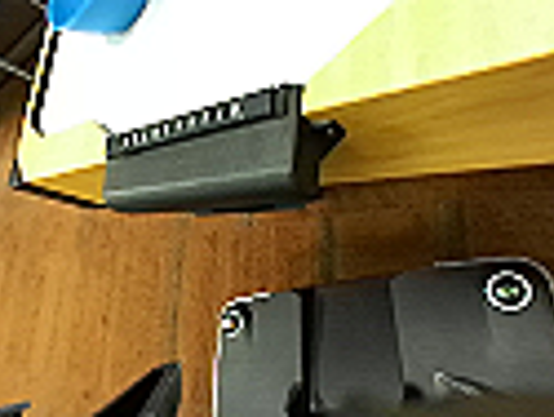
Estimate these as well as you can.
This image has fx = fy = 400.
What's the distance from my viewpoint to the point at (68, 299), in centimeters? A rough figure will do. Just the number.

200

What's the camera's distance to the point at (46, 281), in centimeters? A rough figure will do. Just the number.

219

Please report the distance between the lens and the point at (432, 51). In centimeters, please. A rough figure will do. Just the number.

22

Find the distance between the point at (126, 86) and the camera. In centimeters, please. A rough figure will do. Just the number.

44

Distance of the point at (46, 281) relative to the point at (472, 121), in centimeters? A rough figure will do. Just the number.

245

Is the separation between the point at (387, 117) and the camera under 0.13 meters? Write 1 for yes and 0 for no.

0

